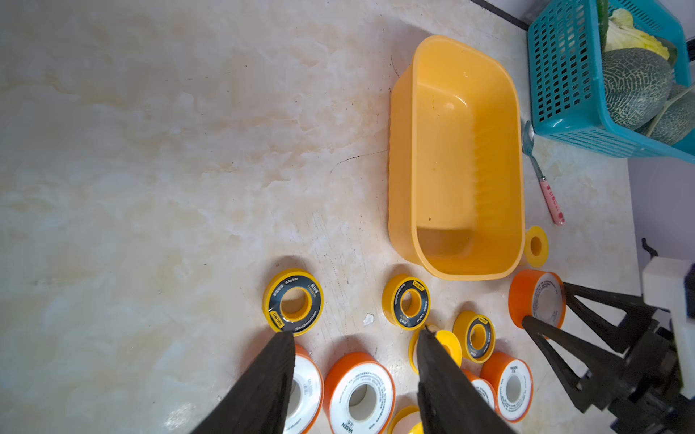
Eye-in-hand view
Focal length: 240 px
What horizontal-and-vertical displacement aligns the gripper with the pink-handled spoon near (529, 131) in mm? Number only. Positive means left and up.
(-291, +17)
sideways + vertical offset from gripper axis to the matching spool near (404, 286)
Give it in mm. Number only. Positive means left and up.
(-60, -102)
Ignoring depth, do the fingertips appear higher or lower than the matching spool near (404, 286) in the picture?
lower
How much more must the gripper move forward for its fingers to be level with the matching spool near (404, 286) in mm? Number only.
140
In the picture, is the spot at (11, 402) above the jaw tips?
no
